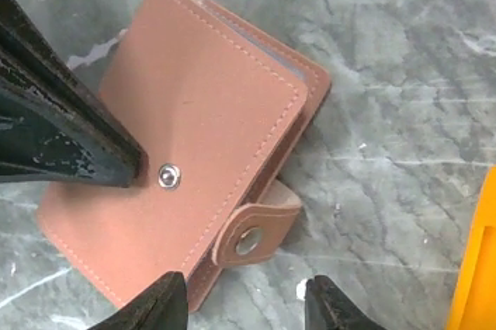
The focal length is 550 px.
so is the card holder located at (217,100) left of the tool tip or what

yep

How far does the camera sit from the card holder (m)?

0.177

